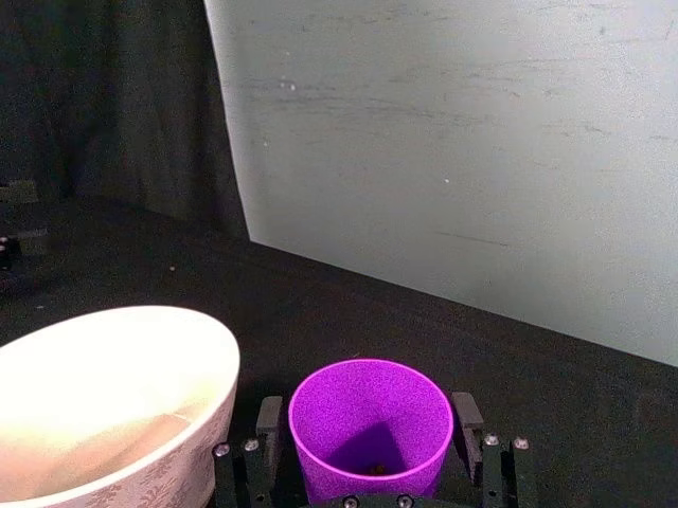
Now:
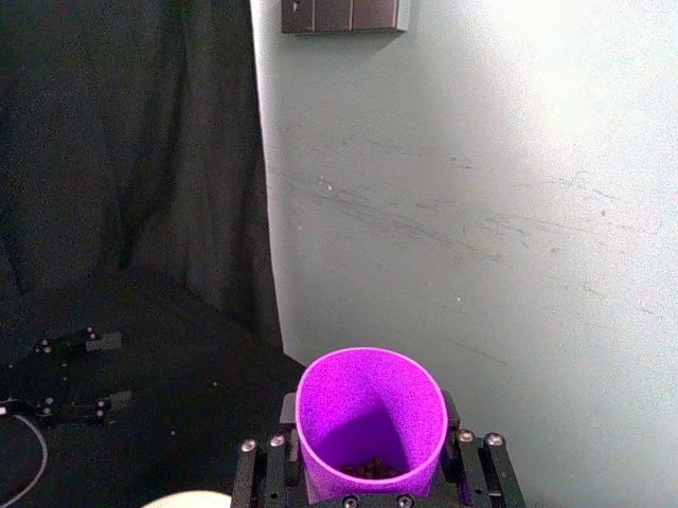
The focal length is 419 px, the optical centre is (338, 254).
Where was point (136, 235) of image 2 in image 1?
[77, 158]
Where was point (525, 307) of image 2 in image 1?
[522, 170]
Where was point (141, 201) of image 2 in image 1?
[79, 117]
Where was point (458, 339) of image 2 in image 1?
[450, 229]
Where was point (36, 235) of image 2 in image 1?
out of view
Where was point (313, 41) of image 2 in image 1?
out of view
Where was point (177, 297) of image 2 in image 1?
[128, 212]
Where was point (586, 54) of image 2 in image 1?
out of view
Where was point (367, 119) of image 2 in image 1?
out of view
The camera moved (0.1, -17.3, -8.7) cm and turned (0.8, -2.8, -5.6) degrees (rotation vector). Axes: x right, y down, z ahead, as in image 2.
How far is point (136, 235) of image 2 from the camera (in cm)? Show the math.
Match in image 1: (77, 158)
Lens distortion: small
Corrected for the turn = (77, 158) rotated by (-0.8, 2.8, 5.6) degrees = (115, 143)
Disparity in y = 143 - 235 = -92 px
Pixels from centre = 143 - 254 = -111 px
Depth = (focal length · move down - pixels from centre · move ahead) / disparity = (419 · (-17.3) - (-111) · (-8.7)) / (-92) = (-7248.7 - 965.7) / (-92) = -8214.4 / (-92) = 89.3 cm
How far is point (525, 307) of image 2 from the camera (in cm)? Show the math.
Match in image 1: (522, 170)
Lens distortion: small
Corrected for the turn = (522, 170) rotated by (-0.8, 2.8, 5.6) degrees = (554, 194)
Disparity in y = 194 - 307 = -113 px
Pixels from centre = 194 - 254 = -60 px
Depth = (focal length · move down - pixels from centre · move ahead) / disparity = (419 · (-17.3) - (-60) · (-8.7)) / (-113) = (-7248.7 - 522) / (-113) = -7770.7 / (-113) = 68.8 cm
